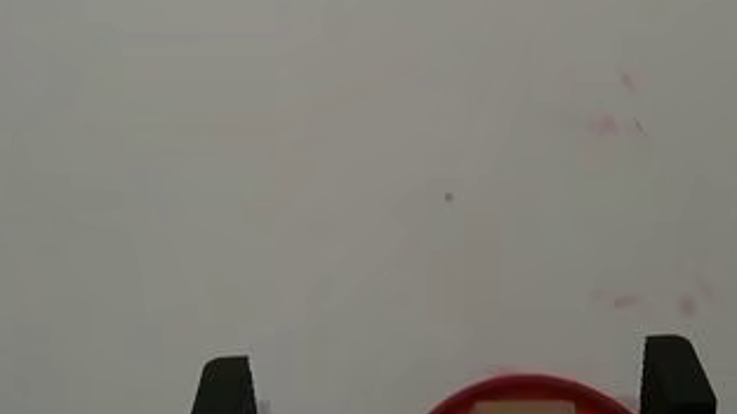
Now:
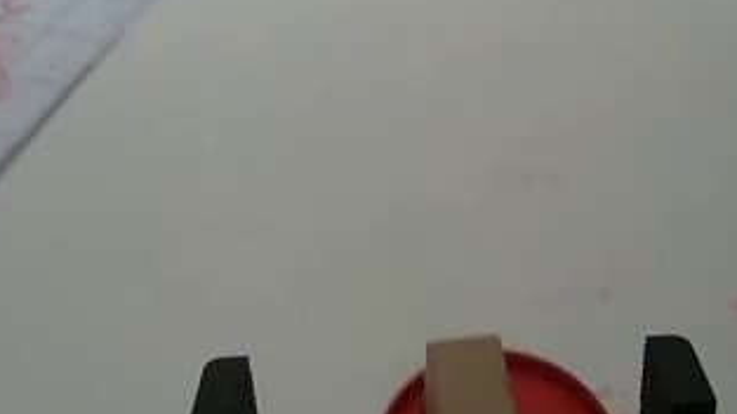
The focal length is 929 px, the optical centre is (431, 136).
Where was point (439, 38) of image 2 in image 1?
out of view
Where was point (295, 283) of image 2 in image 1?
[297, 240]
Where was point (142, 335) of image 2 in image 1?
[93, 290]
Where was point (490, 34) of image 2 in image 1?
out of view
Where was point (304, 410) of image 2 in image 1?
out of view
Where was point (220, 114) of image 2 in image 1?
out of view
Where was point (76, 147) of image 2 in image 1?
[30, 10]
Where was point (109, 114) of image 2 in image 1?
out of view
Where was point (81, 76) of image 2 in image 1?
out of view
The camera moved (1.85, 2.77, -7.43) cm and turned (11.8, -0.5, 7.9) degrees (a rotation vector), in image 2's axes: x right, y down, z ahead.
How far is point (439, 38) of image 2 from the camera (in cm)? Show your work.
In image 1: out of view, so can't triangulate
Depth: about 36.4 cm
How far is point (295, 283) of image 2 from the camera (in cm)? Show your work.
In image 1: (297, 240)
Lens distortion: small
Corrected for the turn = (297, 240) rotated by (-11.8, 0.5, -7.9) degrees = (329, 458)
Disparity in y = 458 - 283 = 175 px
Pixels from centre = 458 - 136 = 322 px
Depth = (focal length * move down - pixels from centre * move ahead) / disparity = (929 * 2.77 - 322 * (-7.43)) / 175 = (2573.33 - (-2392.46)) / 175 = 4965.79 / 175 = 28.4 cm
